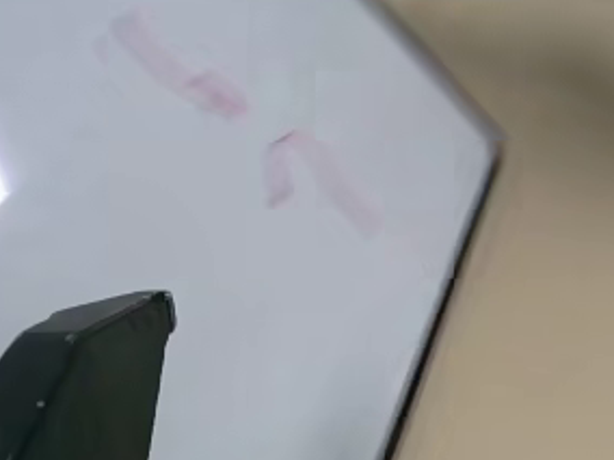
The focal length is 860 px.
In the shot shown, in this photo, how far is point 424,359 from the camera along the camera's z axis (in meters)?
0.26

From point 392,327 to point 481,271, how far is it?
67mm

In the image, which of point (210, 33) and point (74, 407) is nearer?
point (74, 407)

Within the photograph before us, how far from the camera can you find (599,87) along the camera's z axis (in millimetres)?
404

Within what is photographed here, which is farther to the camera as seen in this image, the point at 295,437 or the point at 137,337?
the point at 295,437

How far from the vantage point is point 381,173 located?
11.00 inches

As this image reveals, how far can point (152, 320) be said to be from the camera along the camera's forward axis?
0.330 feet

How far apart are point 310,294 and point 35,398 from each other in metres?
0.17

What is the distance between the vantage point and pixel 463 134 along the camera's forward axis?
1.058 ft

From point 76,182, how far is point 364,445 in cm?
10.3

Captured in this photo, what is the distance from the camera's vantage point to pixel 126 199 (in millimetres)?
207

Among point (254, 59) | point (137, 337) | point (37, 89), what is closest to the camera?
point (137, 337)

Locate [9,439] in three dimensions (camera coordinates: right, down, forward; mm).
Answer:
(-23, 16, 66)

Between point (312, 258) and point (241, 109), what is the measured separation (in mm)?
47

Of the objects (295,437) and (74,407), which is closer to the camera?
(74,407)

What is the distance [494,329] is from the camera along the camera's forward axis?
0.947 ft

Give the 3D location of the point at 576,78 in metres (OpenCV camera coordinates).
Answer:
(0.133, -0.075, 0.408)

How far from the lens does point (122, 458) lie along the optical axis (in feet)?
0.28

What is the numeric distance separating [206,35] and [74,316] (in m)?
0.17

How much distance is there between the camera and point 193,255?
8.43 inches

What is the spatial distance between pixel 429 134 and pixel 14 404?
251 mm

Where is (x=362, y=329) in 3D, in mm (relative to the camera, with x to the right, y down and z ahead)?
(16, 29, 247)

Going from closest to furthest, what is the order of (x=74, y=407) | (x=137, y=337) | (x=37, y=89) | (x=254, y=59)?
(x=74, y=407) → (x=137, y=337) → (x=37, y=89) → (x=254, y=59)
